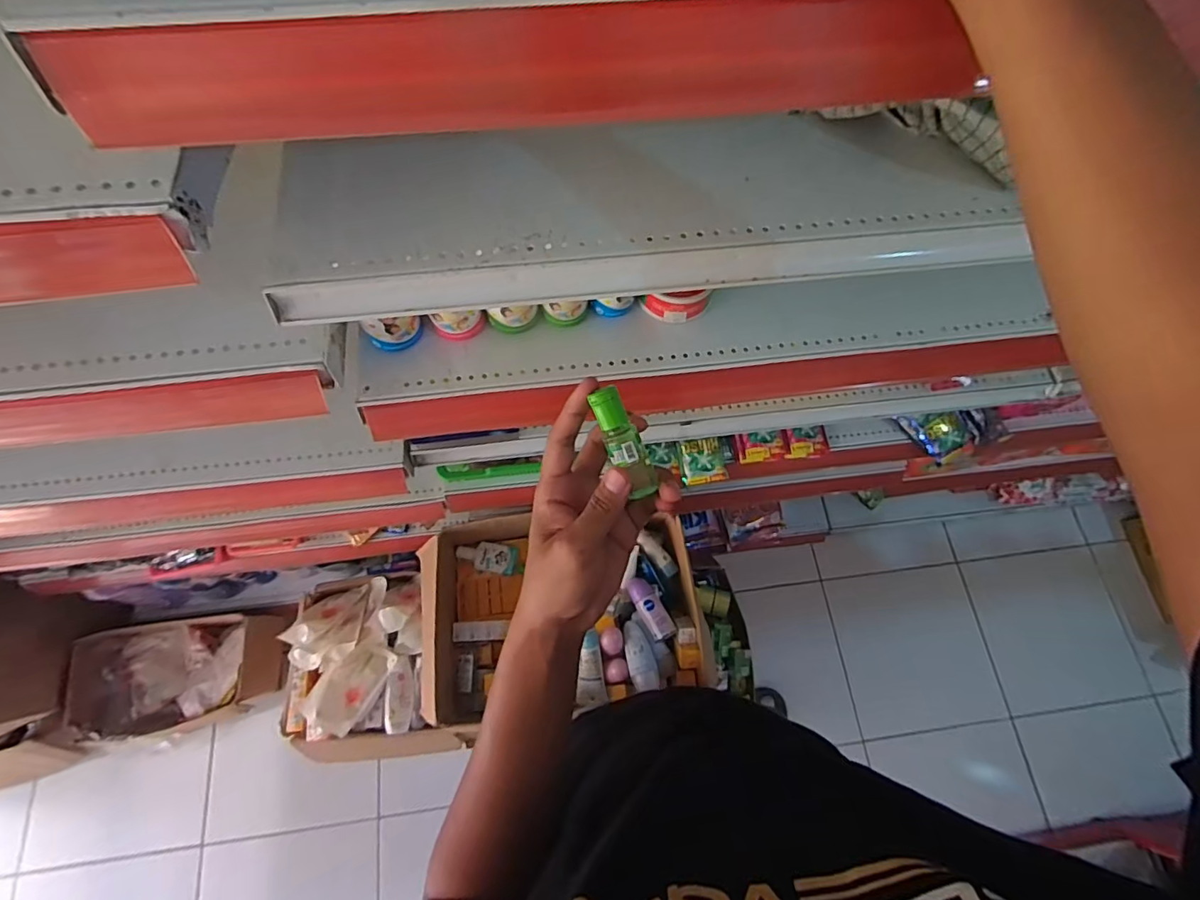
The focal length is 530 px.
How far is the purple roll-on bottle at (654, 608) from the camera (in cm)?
88.5
